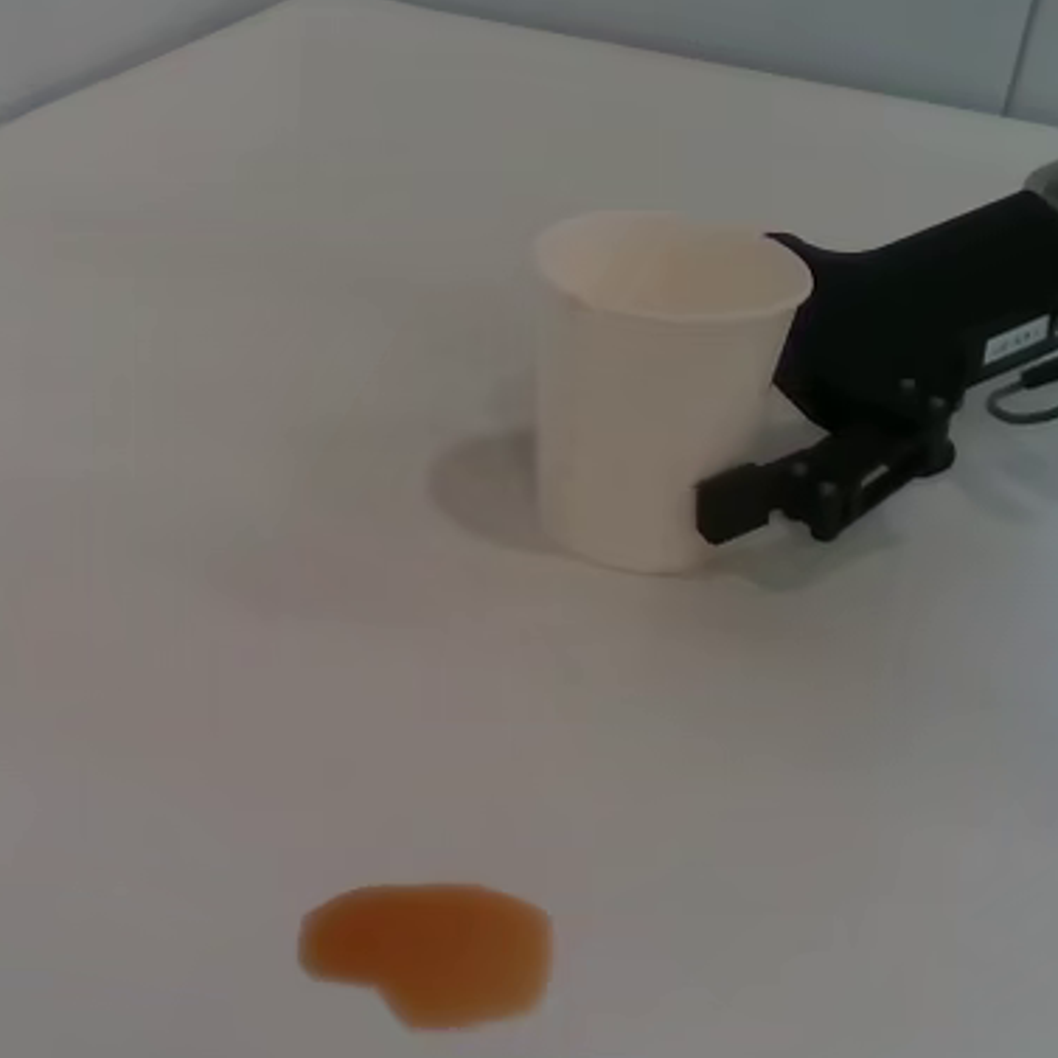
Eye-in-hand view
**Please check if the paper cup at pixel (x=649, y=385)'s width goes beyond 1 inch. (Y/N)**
Y

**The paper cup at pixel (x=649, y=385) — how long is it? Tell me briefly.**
Best guess, 3.8 inches.

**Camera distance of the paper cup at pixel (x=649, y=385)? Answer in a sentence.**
It's about 16.5 inches away.

